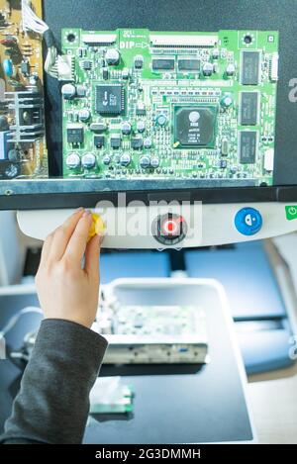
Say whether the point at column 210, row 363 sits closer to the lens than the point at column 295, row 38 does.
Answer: No
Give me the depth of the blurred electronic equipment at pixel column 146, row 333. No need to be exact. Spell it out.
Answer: One hundred forty centimetres
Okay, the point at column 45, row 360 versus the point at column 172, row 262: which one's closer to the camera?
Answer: The point at column 45, row 360
